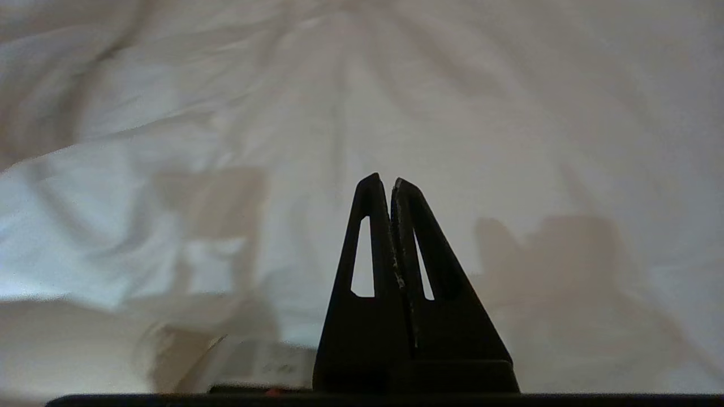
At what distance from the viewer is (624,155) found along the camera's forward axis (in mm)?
298

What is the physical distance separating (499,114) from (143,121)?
0.511 m

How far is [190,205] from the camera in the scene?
0.423 meters

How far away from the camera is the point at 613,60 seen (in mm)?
321

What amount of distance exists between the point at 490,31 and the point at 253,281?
1.217ft

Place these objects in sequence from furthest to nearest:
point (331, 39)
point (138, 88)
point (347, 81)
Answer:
point (138, 88) → point (331, 39) → point (347, 81)

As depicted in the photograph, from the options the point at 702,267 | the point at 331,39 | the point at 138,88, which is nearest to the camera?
the point at 702,267

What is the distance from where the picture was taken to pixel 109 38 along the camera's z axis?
641mm

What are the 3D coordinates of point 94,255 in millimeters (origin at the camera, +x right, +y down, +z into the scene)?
(-300, 58, 403)

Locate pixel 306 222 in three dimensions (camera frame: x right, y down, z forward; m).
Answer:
(-0.063, 0.020, 0.401)

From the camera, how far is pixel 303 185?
1.325 ft

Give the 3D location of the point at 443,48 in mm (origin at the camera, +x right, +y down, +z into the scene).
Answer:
(82, -159, 374)

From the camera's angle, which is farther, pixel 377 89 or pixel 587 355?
pixel 377 89

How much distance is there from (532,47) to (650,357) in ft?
0.934

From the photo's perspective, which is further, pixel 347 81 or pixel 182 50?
pixel 182 50

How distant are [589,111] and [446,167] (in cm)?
12.7

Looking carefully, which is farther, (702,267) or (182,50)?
(182,50)

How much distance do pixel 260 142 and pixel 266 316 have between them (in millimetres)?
206

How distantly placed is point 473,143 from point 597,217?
0.381 ft

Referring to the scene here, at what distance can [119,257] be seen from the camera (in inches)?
16.17

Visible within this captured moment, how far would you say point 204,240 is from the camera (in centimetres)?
42.0

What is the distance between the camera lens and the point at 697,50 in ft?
1.045

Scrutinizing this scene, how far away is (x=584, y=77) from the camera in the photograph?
0.318m
